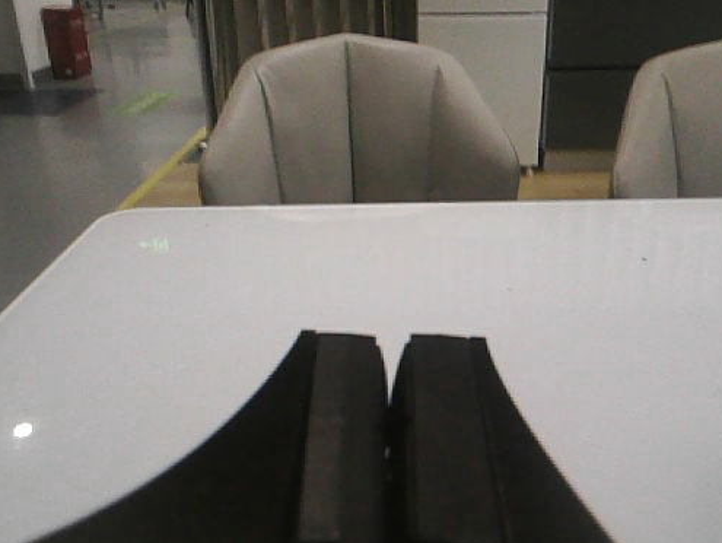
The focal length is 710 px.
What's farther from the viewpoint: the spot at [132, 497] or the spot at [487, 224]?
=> the spot at [487, 224]
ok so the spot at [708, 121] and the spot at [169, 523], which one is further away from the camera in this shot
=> the spot at [708, 121]
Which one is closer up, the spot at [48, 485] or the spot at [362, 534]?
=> the spot at [362, 534]
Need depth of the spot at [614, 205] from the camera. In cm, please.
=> 89.0 cm
